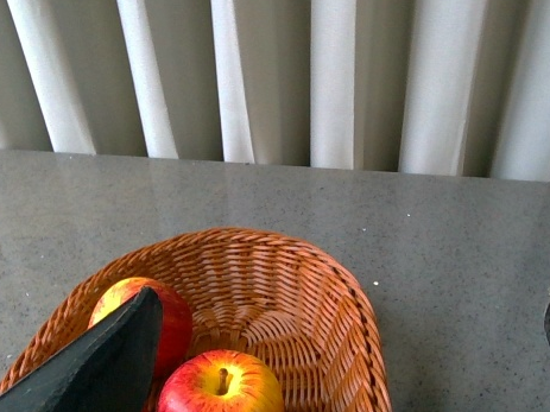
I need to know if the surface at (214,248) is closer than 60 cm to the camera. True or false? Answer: true
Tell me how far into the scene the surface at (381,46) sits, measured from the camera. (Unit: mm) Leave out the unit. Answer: 604
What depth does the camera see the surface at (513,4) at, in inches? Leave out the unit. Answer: 21.8
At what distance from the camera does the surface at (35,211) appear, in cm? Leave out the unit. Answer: 61.8
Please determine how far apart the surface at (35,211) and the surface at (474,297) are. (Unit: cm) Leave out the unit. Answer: 53.1
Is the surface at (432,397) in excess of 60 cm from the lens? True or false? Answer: false
